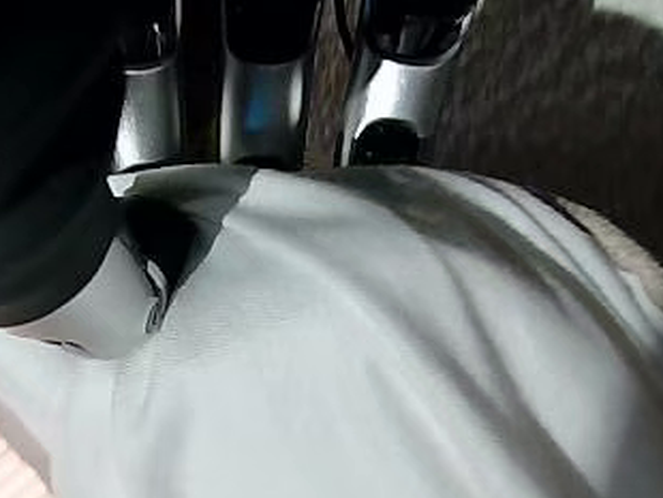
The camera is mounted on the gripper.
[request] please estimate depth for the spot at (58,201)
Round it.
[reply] 8 centimeters
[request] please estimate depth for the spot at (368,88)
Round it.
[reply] 15 centimeters
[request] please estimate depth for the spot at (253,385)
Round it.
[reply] 11 centimeters
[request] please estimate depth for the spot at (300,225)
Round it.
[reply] 11 centimeters
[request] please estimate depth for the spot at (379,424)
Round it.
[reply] 10 centimeters
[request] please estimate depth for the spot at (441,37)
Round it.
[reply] 14 centimeters
